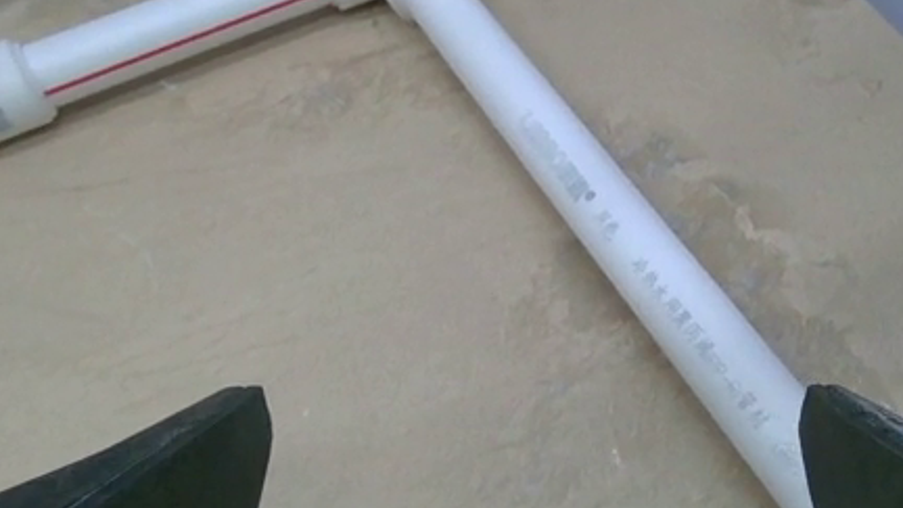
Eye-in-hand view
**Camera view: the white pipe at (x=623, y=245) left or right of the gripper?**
right

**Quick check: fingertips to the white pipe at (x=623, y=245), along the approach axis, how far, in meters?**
0.108

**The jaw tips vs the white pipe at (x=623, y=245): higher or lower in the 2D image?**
lower

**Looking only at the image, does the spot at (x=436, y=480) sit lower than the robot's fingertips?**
yes

